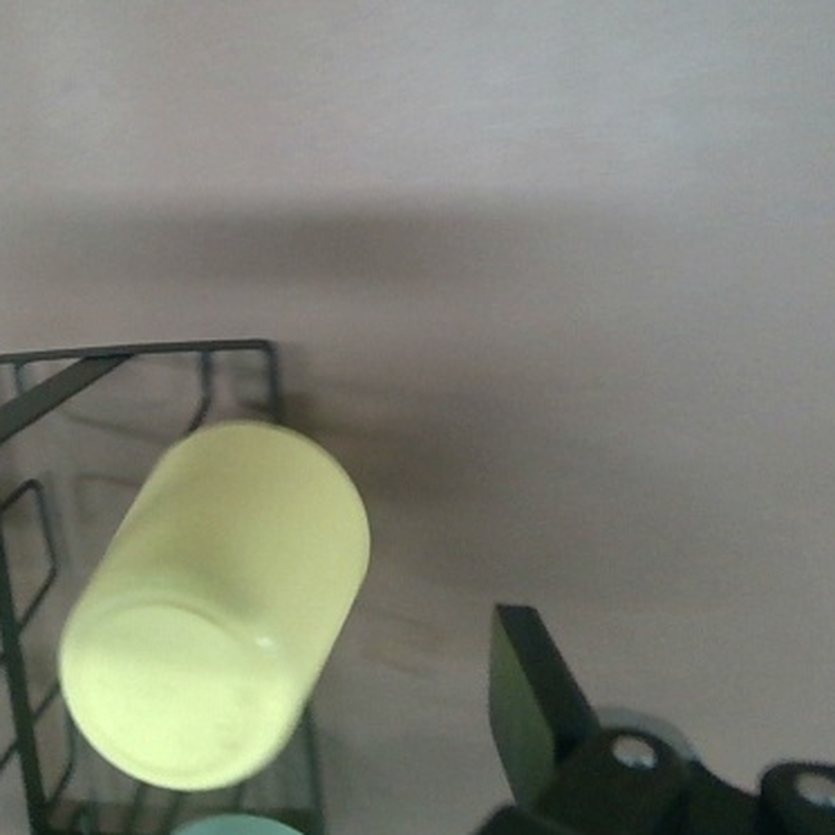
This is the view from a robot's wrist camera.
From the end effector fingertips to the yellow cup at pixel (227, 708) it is 0.05m.
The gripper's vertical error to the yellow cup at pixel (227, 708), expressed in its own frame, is 0.04m down.
